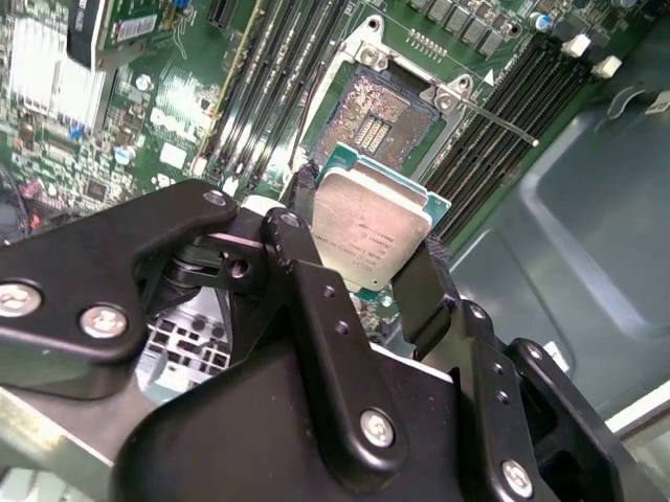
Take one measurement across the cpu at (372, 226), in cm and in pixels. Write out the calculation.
Physical span: about 4.2 cm
Edges: (314, 193), (415, 250)
Apparent span = sqrt((415 - 314)^2 + (250 - 193)^2) = 116 px
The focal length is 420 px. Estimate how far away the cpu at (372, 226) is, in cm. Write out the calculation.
Distance from the camera = focal length * physical span / apparent span = 420 * 4.2 / 116 = 15.2 cm
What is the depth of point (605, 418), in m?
0.135
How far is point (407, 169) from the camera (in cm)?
24.2
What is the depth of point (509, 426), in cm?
7.9
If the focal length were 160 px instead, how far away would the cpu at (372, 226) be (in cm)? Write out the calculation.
Distance from the camera = focal length * physical span / apparent span = 160 * 4.2 / 116 = 5.8 cm
